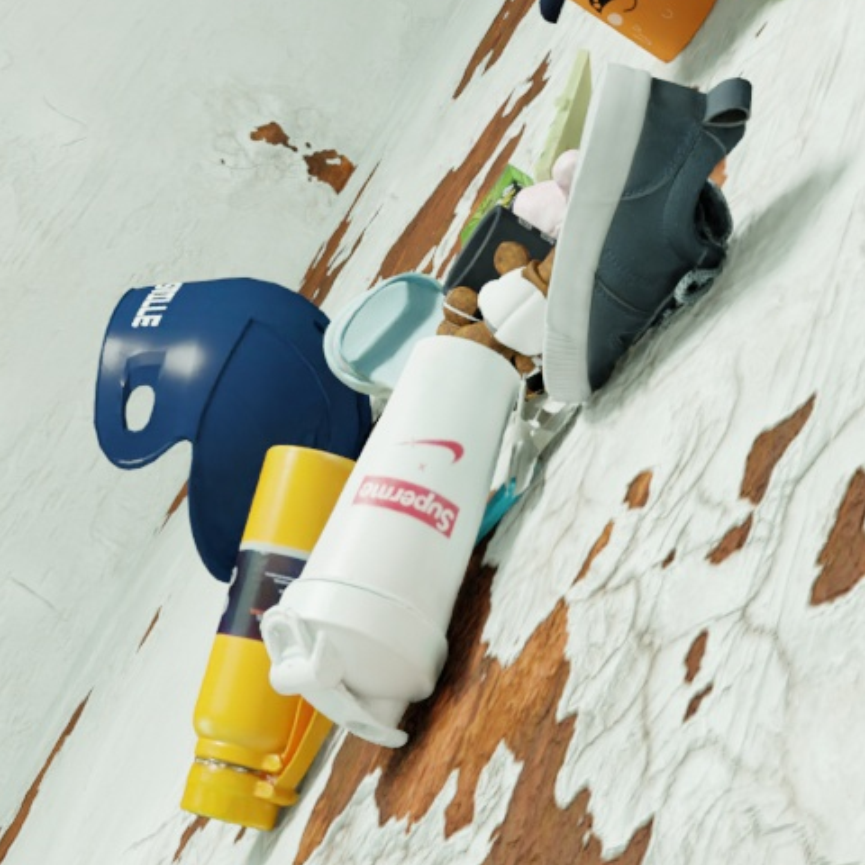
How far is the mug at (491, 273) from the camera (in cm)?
110.7
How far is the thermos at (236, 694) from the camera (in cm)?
104.8
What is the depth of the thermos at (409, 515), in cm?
92.2
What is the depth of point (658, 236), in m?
0.81
